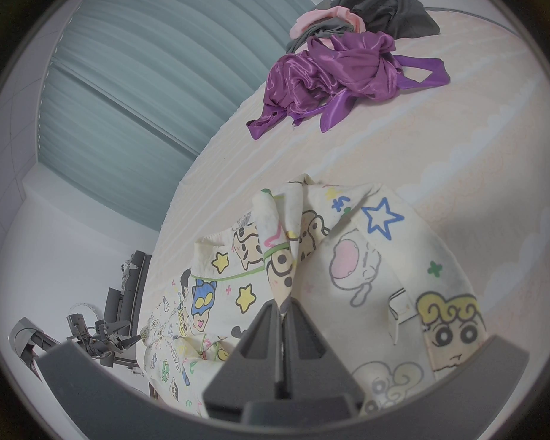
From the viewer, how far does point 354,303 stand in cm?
8.1

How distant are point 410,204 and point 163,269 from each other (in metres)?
0.630

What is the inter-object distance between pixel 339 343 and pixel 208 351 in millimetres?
143

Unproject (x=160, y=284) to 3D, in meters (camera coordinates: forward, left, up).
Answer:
(0.413, 0.380, -0.213)

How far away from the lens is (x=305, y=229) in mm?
103

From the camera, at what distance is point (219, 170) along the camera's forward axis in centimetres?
40.5

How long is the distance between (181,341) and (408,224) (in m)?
0.266

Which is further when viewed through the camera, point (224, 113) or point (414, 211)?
point (224, 113)

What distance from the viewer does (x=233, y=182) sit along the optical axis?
0.944 ft

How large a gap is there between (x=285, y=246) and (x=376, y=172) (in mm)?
90

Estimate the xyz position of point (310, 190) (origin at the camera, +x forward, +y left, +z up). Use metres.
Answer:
(0.109, -0.026, 0.021)

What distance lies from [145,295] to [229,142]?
857mm

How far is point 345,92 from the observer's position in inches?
5.21

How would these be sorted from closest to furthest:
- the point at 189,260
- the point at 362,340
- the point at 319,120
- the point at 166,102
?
the point at 362,340
the point at 319,120
the point at 189,260
the point at 166,102

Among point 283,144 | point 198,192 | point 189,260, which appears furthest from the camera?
point 198,192

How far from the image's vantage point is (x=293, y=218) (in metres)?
0.099

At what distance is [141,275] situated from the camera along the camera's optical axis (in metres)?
1.593

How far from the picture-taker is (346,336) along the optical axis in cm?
7.4

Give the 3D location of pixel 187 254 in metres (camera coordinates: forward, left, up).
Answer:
(0.312, 0.196, -0.077)

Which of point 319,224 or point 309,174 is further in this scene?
point 309,174

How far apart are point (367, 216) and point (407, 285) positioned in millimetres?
47

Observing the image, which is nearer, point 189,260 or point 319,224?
point 319,224

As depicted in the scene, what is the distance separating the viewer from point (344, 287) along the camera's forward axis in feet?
0.292
